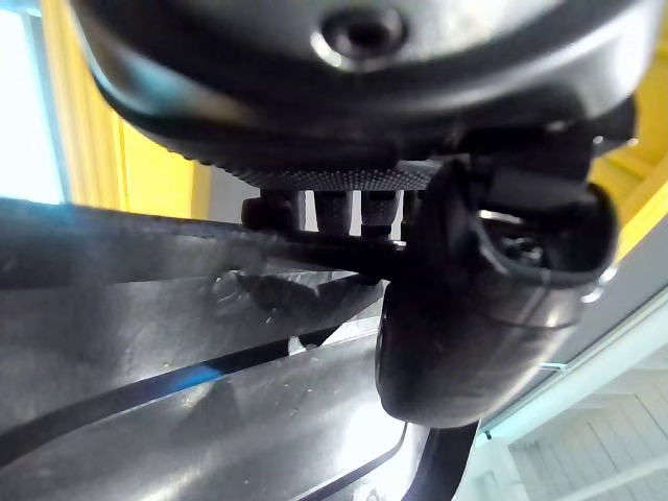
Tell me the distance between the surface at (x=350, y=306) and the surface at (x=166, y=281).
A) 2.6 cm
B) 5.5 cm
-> B
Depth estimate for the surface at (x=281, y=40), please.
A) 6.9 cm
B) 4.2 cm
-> B
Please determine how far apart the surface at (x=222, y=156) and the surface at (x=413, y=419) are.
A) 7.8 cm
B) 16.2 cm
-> A
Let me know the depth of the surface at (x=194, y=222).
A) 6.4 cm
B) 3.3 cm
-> A
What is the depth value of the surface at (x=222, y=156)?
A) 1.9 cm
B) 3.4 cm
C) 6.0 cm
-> C
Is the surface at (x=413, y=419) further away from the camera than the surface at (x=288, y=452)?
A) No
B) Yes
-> A
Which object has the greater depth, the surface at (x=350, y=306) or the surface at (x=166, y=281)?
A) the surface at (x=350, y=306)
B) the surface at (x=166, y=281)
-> A
